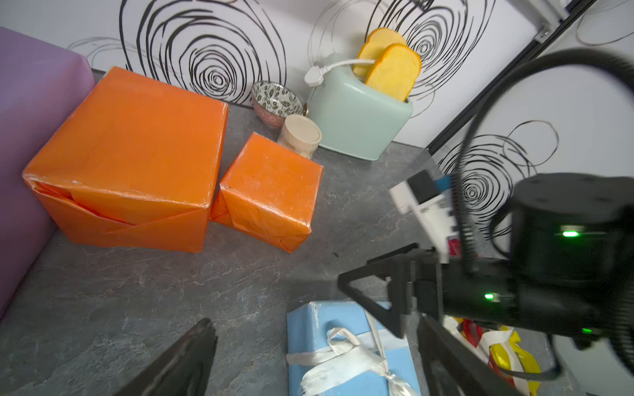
[request] According to the camera on the gripper, do we move up or down to point at the white ribbon @ x=342, y=360?
[reply] down
[request] Distance of the blue box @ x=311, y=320 from the gripper fingertips (centimeters)? Digits only.
[reply] 16
[request] Is the gripper going to be short of the white ribbon @ x=342, y=360 even after moving 3.9 cm in the direction it points?
[reply] Yes
[request] quick check: the white ribbon @ x=342, y=360 left or right of the tool tip
[reply] right
